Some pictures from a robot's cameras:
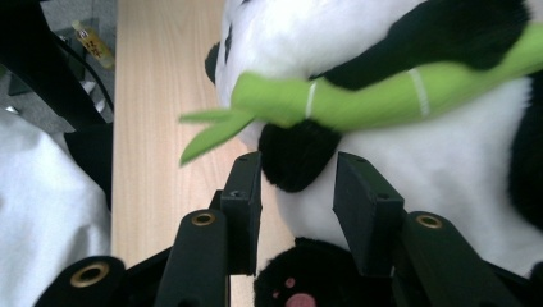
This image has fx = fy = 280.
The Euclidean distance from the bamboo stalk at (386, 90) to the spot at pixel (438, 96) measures 0.7 inches.
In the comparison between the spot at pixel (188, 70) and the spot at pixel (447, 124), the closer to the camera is the spot at pixel (447, 124).
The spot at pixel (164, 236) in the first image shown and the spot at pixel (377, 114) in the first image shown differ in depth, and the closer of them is the spot at pixel (377, 114) in the first image shown.
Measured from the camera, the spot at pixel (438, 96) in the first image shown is 3.9 inches away.
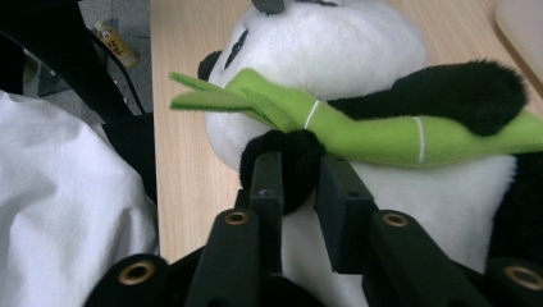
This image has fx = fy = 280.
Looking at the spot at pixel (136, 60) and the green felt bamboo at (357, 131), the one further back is the spot at pixel (136, 60).
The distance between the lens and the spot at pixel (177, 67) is 10.8 inches.
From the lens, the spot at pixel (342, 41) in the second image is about 4.9 inches away.
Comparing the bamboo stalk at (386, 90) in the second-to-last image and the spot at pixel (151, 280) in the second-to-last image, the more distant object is the bamboo stalk at (386, 90) in the second-to-last image.
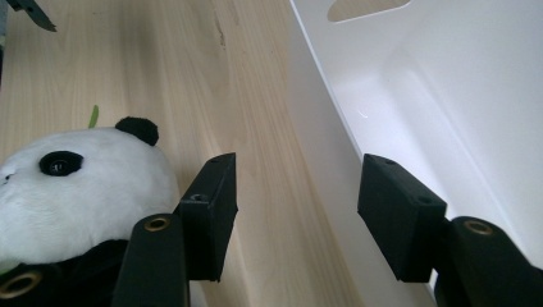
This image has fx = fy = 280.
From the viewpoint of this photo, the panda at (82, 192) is 6.6 inches away.
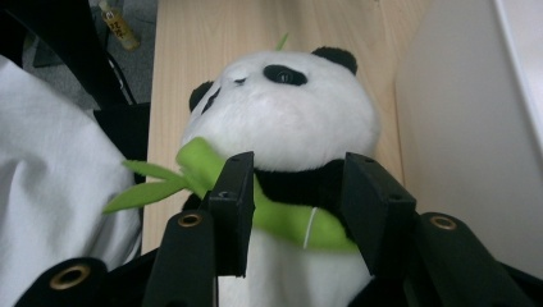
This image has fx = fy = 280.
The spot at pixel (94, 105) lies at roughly 43.0 inches from the camera.
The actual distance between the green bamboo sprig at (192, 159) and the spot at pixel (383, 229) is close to 3.9 inches.
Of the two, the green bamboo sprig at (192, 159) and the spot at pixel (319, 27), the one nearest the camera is the green bamboo sprig at (192, 159).
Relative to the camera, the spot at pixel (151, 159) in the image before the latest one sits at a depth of 8.0 inches.
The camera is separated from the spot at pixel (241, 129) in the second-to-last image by 11.8 inches.
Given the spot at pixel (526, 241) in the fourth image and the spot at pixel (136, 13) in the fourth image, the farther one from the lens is the spot at pixel (136, 13) in the fourth image.
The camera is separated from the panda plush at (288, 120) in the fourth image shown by 5.8 inches.
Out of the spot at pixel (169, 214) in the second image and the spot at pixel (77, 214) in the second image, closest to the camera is the spot at pixel (169, 214) in the second image.
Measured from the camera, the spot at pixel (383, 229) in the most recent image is 2.8 inches away.
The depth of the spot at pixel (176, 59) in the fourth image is 12.1 inches.
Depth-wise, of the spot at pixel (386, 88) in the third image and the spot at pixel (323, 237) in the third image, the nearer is the spot at pixel (323, 237) in the third image.
